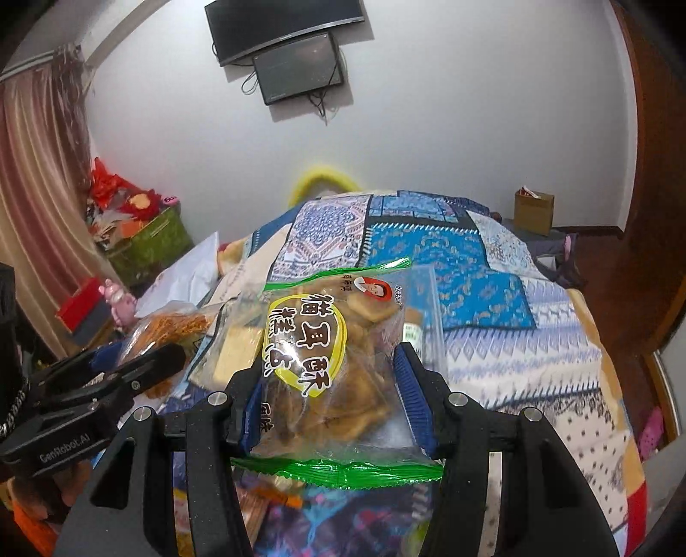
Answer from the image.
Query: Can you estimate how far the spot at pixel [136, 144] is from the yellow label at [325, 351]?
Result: 2.012 m.
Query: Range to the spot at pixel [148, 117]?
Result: 1.108 m.
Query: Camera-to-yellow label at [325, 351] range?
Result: 0.086 m.
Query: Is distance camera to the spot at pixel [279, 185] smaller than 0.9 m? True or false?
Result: False.
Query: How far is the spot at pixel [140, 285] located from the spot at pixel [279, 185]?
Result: 1.094 m.
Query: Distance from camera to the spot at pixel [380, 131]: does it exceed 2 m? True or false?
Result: False.
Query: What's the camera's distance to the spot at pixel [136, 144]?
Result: 1.225 m.
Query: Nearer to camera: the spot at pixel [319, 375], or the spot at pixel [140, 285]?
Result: The spot at pixel [319, 375].
